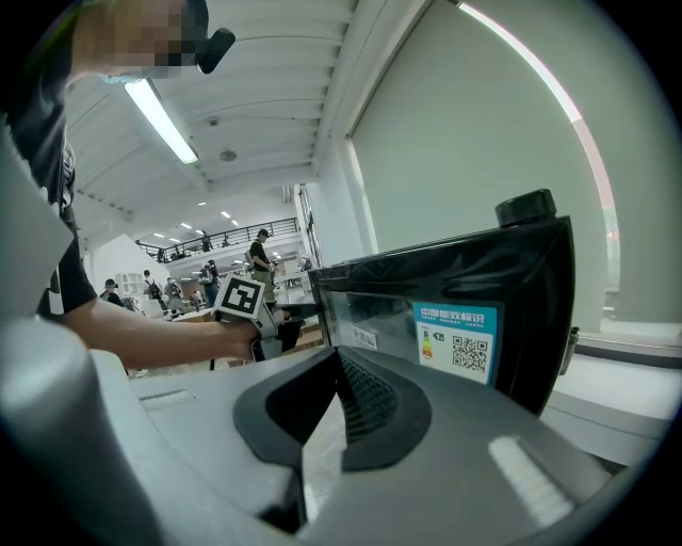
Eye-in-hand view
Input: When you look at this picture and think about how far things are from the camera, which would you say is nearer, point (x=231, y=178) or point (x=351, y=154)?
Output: Point (x=351, y=154).
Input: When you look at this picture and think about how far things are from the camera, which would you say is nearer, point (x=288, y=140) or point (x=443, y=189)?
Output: Point (x=443, y=189).
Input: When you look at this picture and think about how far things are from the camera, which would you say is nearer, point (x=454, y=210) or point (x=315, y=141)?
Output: Point (x=454, y=210).
